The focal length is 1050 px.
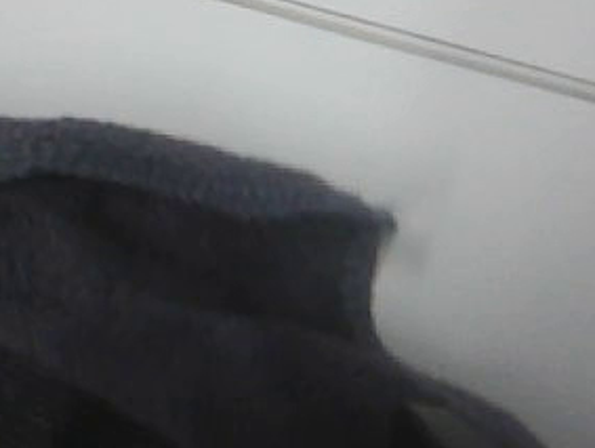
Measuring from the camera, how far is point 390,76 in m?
0.19

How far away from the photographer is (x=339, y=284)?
174 mm

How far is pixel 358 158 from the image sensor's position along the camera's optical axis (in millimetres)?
187

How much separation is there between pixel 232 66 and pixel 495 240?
55 millimetres

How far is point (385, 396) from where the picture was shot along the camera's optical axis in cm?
15.9

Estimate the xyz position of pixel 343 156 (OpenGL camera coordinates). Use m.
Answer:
(0.008, 0.012, -0.186)

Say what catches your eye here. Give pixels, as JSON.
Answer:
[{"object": "folded hem", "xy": [22, 163]}]

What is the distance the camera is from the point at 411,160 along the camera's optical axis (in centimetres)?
18.7

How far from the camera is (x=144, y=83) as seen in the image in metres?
0.19

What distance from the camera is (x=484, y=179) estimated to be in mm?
187

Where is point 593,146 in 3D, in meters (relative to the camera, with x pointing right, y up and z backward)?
(0.050, 0.013, -0.189)

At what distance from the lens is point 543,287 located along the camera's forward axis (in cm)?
18.0

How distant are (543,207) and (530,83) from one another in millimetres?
23

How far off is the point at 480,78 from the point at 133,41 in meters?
0.06
